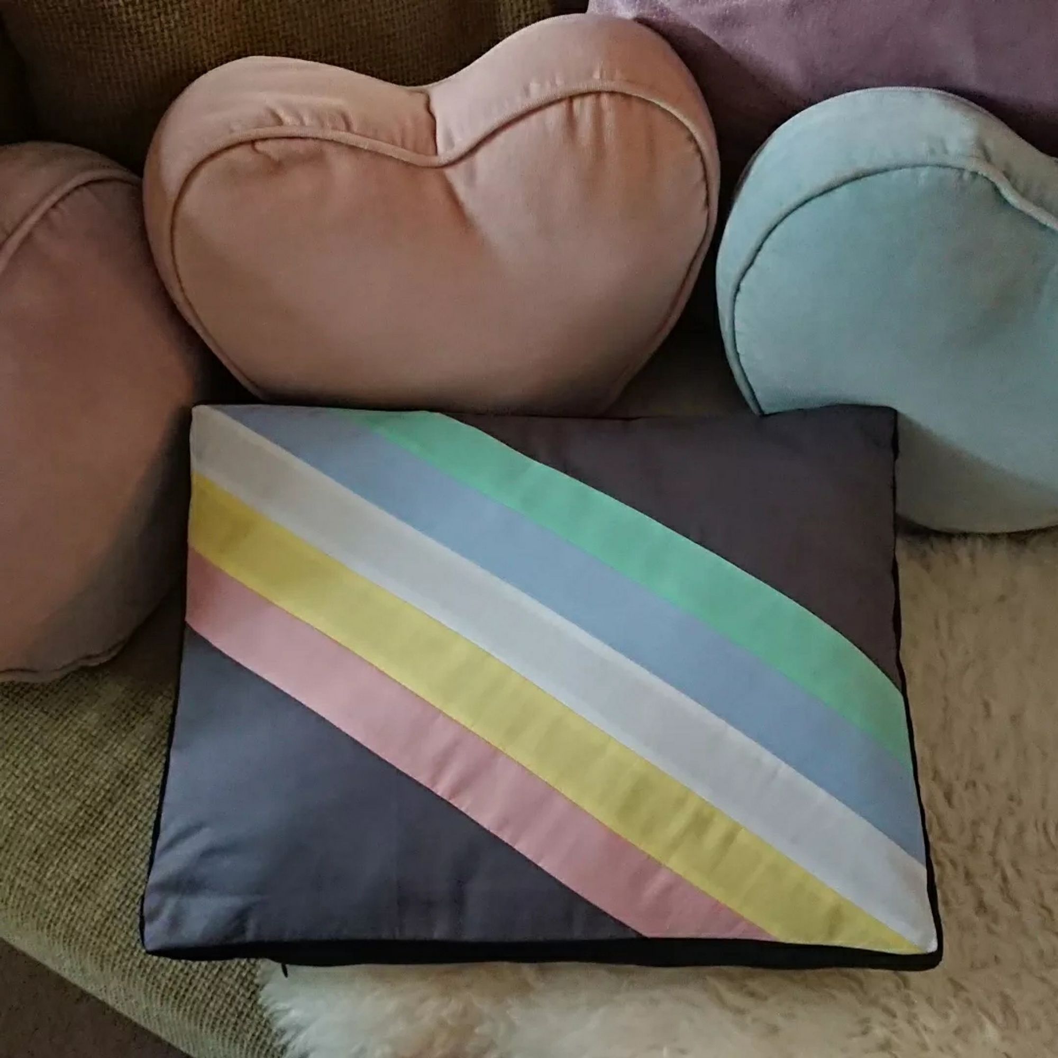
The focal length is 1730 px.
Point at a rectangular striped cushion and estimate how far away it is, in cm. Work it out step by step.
Position in the image: (543, 692)
Edges: (181, 685), (904, 698)
Span in pixels = √((904 - 181)² + (698 - 685)²) = 723 px
Physical span ≈ 41.0 cm
Depth = focal length × physical span / span in pixels = 1730 × 41.0 / 723 = 98.1 cm
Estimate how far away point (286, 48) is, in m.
1.049
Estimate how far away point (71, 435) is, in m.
1.002
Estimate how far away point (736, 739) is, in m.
0.967
